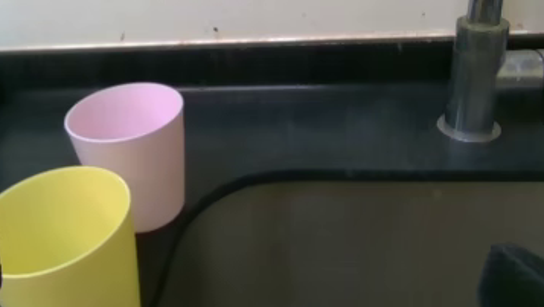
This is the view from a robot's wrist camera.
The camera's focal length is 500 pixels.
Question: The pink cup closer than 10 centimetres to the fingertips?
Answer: no

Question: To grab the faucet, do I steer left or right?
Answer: right

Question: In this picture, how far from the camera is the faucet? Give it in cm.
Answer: 37.0 centimetres

